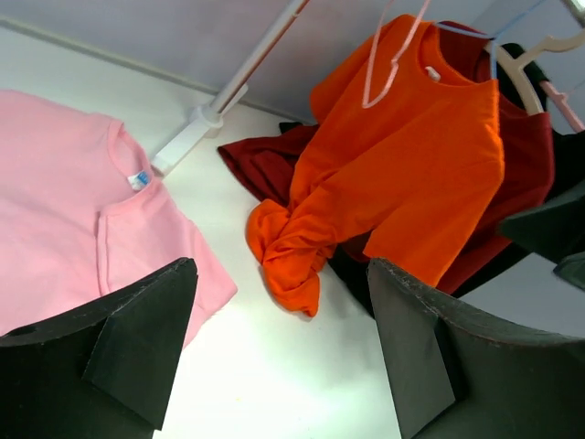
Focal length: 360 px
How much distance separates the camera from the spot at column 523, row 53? 541mm
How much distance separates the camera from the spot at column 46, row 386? 61mm
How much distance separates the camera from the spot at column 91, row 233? 407mm
